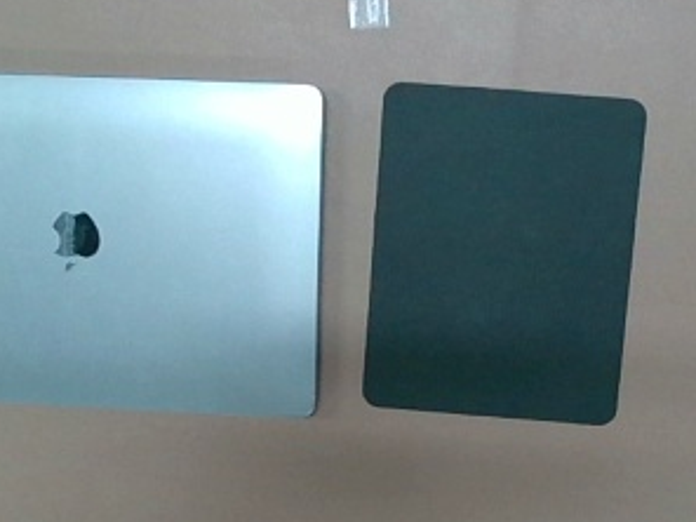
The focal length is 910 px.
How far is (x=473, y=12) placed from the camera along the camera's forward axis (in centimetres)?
55.1

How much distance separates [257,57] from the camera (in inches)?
22.38

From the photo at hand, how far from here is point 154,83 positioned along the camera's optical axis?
0.568 meters

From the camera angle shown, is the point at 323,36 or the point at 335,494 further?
the point at 335,494

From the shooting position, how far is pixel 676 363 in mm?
567

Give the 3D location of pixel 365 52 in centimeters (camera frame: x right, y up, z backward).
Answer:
(1.1, 12.9, -56.1)

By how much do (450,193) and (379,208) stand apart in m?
0.045

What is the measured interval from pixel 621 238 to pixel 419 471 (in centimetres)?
19.8

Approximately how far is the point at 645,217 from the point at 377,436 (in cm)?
22.0

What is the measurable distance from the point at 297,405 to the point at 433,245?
134 millimetres

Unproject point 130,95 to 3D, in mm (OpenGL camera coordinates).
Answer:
(-133, 103, -570)

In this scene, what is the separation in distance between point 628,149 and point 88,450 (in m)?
0.400

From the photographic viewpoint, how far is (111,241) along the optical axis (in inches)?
22.95

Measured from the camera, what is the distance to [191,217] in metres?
0.575

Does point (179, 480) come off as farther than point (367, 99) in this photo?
Yes

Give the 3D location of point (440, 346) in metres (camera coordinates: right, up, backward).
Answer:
(0.060, -0.054, -0.580)

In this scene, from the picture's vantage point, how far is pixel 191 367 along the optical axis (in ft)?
1.938

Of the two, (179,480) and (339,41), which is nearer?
(339,41)

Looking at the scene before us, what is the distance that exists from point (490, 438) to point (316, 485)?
4.64 inches

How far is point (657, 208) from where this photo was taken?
55.5 cm

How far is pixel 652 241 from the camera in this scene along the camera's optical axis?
55.8 centimetres
